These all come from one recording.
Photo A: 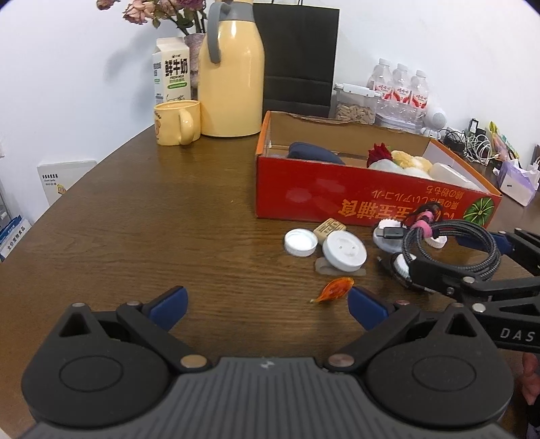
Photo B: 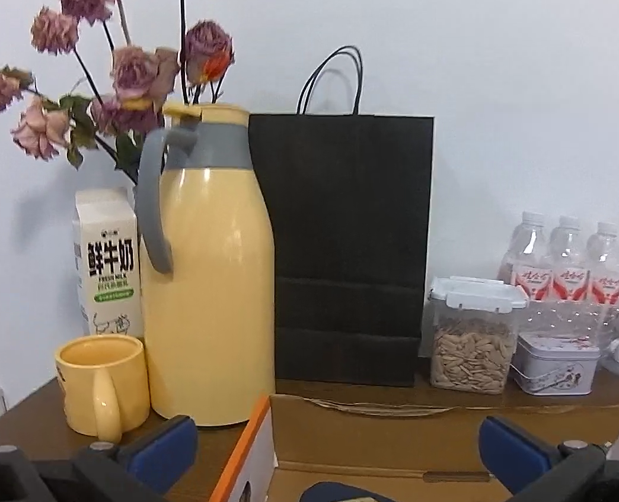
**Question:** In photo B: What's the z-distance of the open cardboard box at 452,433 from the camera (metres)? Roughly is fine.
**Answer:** 0.32 metres

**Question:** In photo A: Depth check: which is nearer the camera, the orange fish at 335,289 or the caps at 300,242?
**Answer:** The orange fish

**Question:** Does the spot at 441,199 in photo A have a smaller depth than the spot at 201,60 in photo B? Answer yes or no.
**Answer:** Yes

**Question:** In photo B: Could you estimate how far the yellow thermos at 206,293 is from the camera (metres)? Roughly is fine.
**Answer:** 0.40 metres

